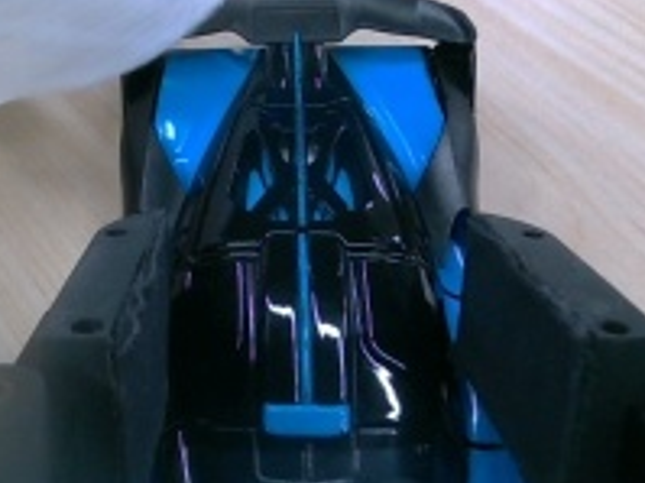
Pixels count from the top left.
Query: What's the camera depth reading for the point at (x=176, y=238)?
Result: Approximately 0.097 m
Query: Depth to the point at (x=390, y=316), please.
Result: Approximately 0.090 m
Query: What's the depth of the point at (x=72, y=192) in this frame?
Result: Approximately 0.151 m
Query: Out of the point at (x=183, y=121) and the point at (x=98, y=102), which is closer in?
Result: The point at (x=183, y=121)
